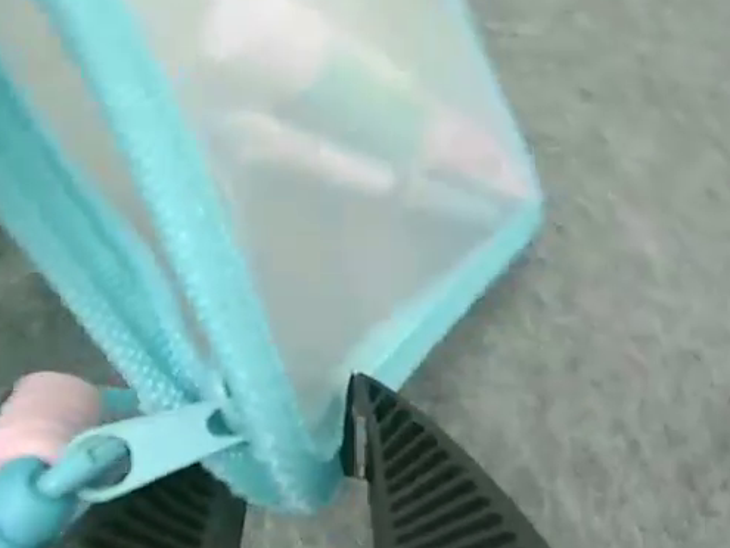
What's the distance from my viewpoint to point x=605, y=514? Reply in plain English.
That's 0.242 m.

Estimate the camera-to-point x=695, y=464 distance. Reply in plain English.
Close to 0.260 m.

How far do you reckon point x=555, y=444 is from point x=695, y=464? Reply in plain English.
Just about 0.063 m.

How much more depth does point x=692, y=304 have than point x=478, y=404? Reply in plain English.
Approximately 0.043 m.

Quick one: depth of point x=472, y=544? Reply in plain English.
The depth is 0.089 m.

